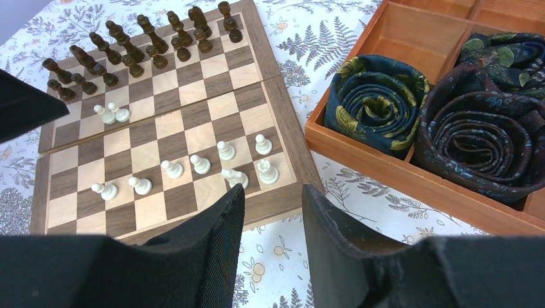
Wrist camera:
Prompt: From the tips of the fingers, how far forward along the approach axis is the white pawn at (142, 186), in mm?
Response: 68

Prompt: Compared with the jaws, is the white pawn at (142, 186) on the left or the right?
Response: left

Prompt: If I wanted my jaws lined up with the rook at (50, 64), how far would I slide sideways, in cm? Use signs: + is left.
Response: 26.7

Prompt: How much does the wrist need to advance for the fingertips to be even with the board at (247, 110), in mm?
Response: 142

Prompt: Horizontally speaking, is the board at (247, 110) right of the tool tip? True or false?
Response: False.

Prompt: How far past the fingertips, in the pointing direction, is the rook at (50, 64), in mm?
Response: 212

